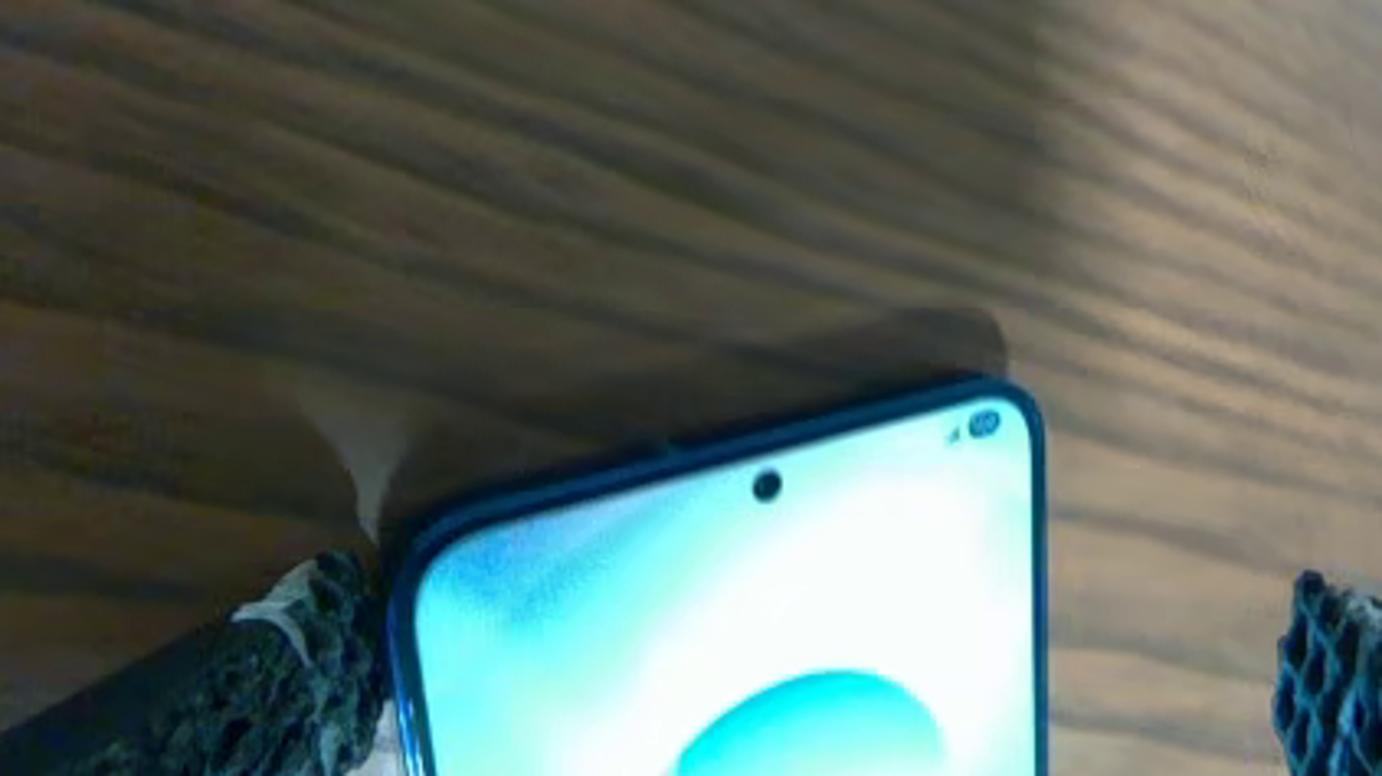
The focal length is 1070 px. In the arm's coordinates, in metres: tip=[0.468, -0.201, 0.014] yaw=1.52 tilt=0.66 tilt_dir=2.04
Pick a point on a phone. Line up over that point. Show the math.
Phone: pixel (718, 630)
Where the gripper would land: (712, 562)
Error right in the image ≈ 0.000 m
Error up in the image ≈ -0.008 m
Image right, in the arm's axes = (cos(yaw), sin(yaw)) = (cos(1.52), sin(1.52)) = (0.051, 0.999)
Image up, in the arm's axes = (-sin(yaw), cos(yaw)) = (-0.999, 0.051)
Move = error right × image right + error up × image up = 0.000 × (0.051, 0.999) + (-0.008) × (-0.999, 0.051) = (0.008, 0.000) m
Target = tip + move = (0.468, -0.201) + (0.008, 0.000) = (0.476, -0.201) m
Distance to move = √(0.008² + 0.000²) = 0.008 m
Lined up before the move (within 0.02 m)? 0.008 < 0.02, so yes
